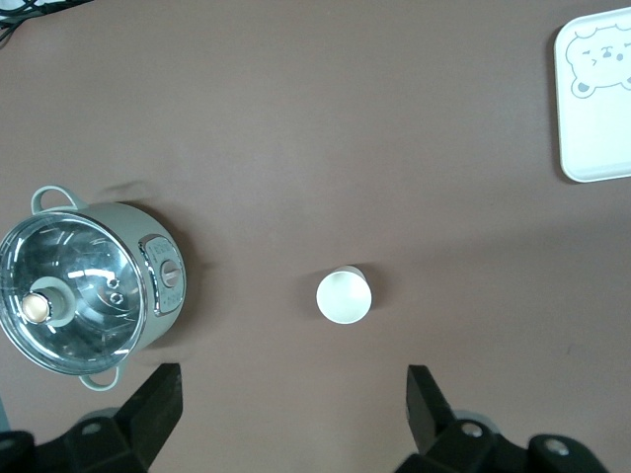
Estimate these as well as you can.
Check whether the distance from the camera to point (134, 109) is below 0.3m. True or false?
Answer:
False
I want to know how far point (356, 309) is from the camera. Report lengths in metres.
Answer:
Roughly 0.530m
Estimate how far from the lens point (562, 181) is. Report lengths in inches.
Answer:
Roughly 21.7in
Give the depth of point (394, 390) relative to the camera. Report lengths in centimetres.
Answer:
Roughly 63.1cm
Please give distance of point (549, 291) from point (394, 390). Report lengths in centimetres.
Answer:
Roughly 28.9cm
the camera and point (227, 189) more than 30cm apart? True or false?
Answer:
True
